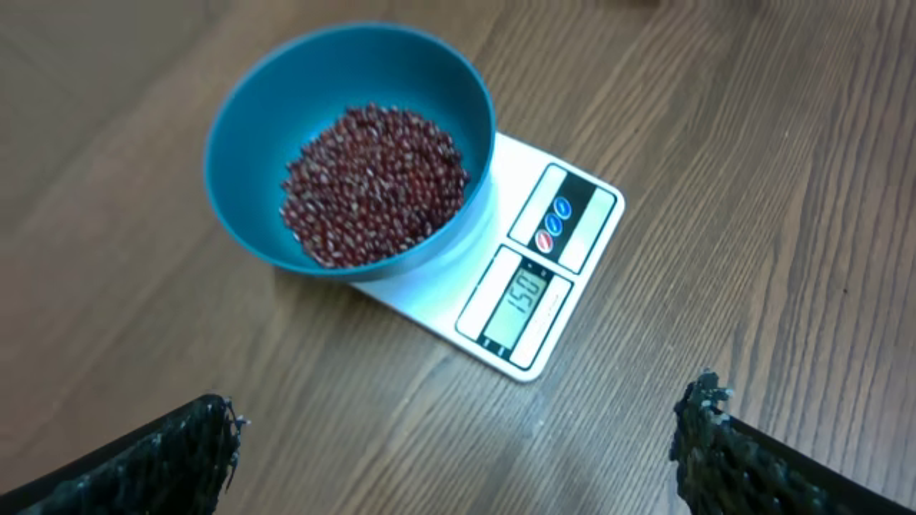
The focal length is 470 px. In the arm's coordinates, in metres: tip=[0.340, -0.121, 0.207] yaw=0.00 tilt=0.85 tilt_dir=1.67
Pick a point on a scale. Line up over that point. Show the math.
Scale: pixel (566, 215)
Where the gripper would land: (494, 442)
Gap right in the picture ≈ 0.053 m
Gap up in the picture ≈ 0.147 m
Picture right, in the arm's axes = (cos(yaw), sin(yaw)) = (cos(0.00), sin(0.00)) = (1.000, 0.000)
Picture up, in the arm's axes = (-sin(yaw), cos(yaw)) = (0.000, 1.000)
Move = gap right × picture right + gap up × picture up = 0.053 × (1.000, 0.000) + 0.147 × (0.000, 1.000) = (0.053, 0.147) m
New position = tip + move = (0.340, -0.121) + (0.053, 0.147) = (0.393, 0.026) m
Distance to move = √(0.053² + 0.147²) = 0.156 m
Lined up before the move (within 0.02 m)? 0.156 ≥ 0.02, so no
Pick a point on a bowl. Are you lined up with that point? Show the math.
Bowl: pixel (251, 130)
Where the gripper would land: (494, 442)
Gap right in the picture ≈ -0.149 m
Gap up in the picture ≈ 0.183 m
Picture right, in the arm's axes = (cos(yaw), sin(yaw)) = (cos(0.00), sin(0.00)) = (1.000, 0.000)
Picture up, in the arm's axes = (-sin(yaw), cos(yaw)) = (0.000, 1.000)
Move = gap right × picture right + gap up × picture up = -0.149 × (1.000, 0.000) + 0.183 × (0.000, 1.000) = (-0.149, 0.183) m
New position = tip + move = (0.340, -0.121) + (-0.149, 0.183) = (0.191, 0.062) m
Distance to move = √((-0.149)² + 0.183²) = 0.236 m
Lined up (within 0.02 m)? 0.236 ≥ 0.02, so no
